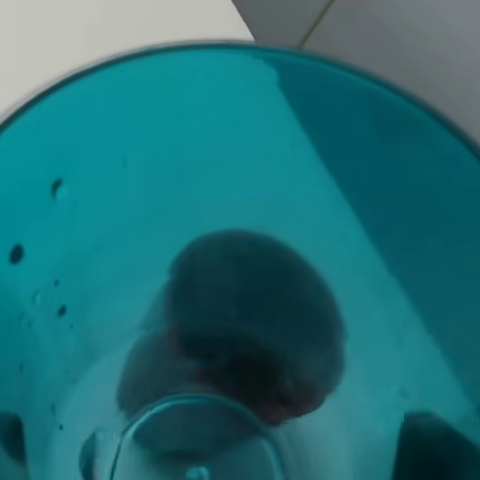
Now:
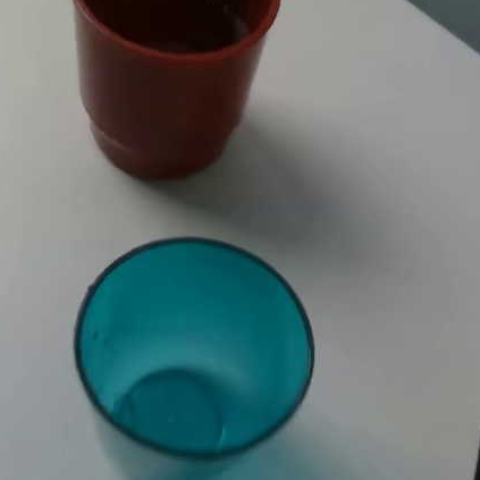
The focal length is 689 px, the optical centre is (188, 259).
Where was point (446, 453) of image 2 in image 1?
out of view
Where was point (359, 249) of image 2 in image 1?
out of view
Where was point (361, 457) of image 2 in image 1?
out of view
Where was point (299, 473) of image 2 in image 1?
out of view
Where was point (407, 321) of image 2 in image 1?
out of view
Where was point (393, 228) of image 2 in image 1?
out of view
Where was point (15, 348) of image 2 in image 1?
out of view
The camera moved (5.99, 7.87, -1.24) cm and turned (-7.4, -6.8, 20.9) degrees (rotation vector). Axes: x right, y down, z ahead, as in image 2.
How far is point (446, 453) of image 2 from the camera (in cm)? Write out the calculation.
Match in image 1: out of view, so can't triangulate
Depth ≈ 29.7 cm
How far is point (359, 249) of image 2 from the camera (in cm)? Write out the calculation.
Match in image 1: out of view, so can't triangulate
Depth ≈ 33.0 cm
